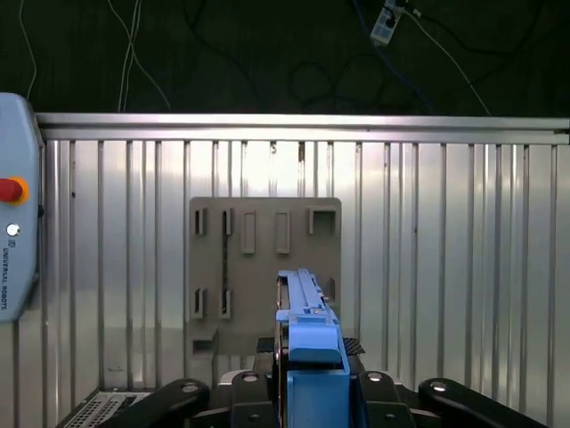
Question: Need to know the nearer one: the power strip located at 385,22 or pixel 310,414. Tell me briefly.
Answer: Pixel 310,414.

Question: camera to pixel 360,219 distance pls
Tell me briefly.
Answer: 19.5 inches, roughly.

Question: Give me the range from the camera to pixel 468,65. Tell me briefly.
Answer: Around 52.8 inches.

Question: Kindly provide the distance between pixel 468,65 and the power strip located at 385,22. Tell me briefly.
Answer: About 14.2 inches, straight-line.

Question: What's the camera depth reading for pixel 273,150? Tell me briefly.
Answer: About 19.6 inches from the camera.

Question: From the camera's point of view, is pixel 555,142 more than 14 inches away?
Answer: yes

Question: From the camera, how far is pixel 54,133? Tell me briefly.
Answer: 19.2 inches.

